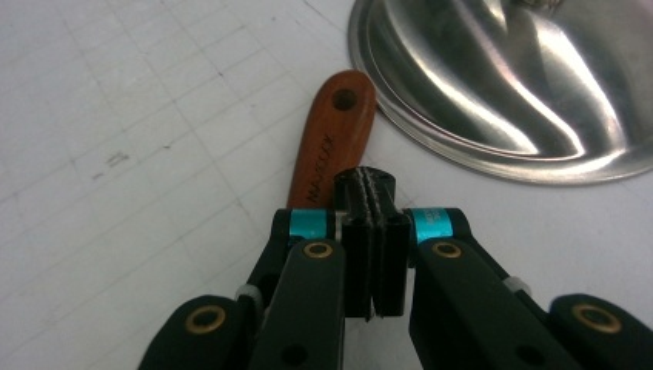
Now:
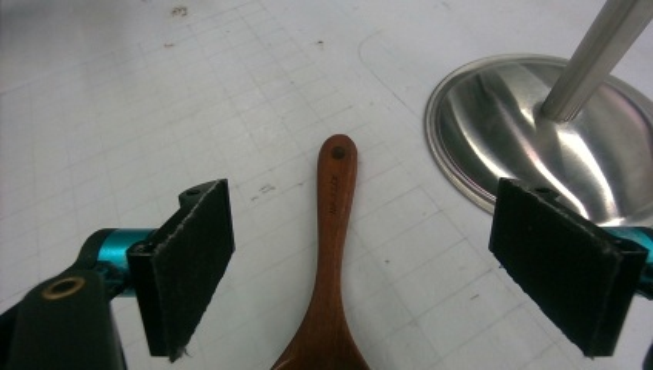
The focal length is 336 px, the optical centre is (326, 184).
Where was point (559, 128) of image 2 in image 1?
[538, 21]
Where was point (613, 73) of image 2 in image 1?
out of view
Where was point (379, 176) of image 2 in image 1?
[282, 121]
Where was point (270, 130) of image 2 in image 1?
[127, 72]
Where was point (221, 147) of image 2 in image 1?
[53, 105]
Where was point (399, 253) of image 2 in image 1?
hidden
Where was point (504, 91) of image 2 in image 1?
out of view
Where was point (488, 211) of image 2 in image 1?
[443, 156]
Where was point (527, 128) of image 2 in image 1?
[493, 24]
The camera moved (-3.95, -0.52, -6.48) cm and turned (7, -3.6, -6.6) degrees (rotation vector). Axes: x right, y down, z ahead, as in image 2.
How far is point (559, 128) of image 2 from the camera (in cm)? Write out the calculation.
Same point in image 1: (538, 21)
Lens distortion: small
With the camera's turn undone = (538, 21) rotated by (-7, 3.6, 6.6) degrees = (573, 89)
Parallax in y = 89 − 128 = -39 px
Pixels from centre = 89 − 184 = -95 px
Depth = (focal length × move down − pixels from centre × move ahead) / parallax = (336 × (-0.52) − (-95) × (-6.48)) / (-39) = (-174.72 − 615.6) / (-39) = -790.32 / (-39) = 20.3 cm
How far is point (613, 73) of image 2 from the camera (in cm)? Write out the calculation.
Same point in image 1: out of view, so can't triangulate
Estimated depth ≈ 23.5 cm
